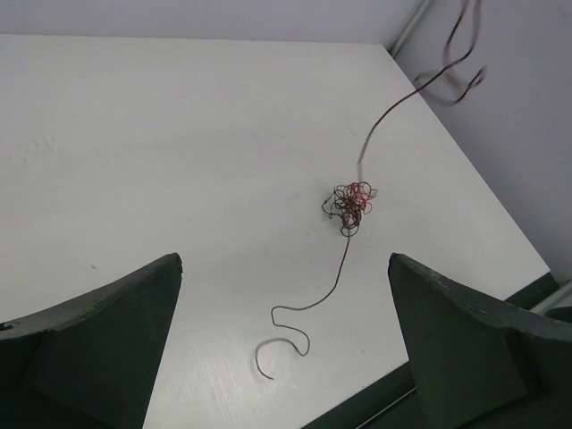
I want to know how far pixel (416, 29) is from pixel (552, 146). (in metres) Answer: ~0.453 metres
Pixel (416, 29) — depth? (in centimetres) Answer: Around 91.8 centimetres.
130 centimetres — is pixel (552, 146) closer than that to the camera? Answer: Yes.
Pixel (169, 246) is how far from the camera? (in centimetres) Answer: 46.8 centimetres or so.
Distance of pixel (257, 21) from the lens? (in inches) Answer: It's 28.7 inches away.
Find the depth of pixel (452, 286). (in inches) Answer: Pixel (452, 286) sits about 4.0 inches away.
